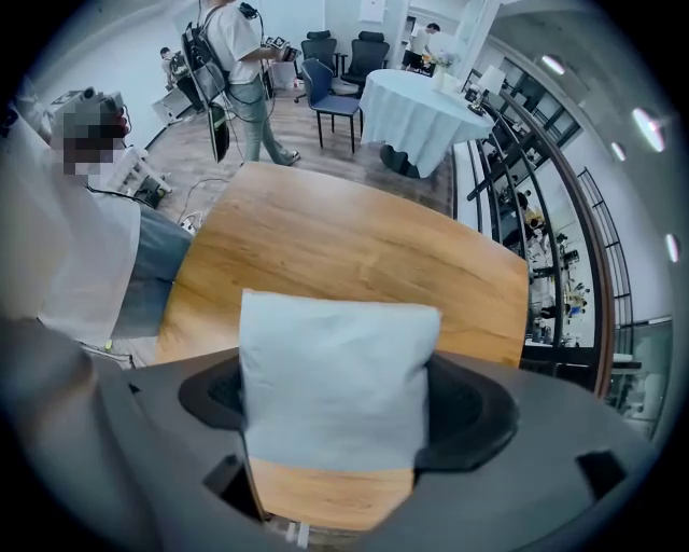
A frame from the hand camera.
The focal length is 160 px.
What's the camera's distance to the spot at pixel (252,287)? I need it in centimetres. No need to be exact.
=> That's 34 centimetres.
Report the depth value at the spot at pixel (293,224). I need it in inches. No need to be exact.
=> Estimated at 15 inches.
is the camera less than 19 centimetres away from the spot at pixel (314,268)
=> no
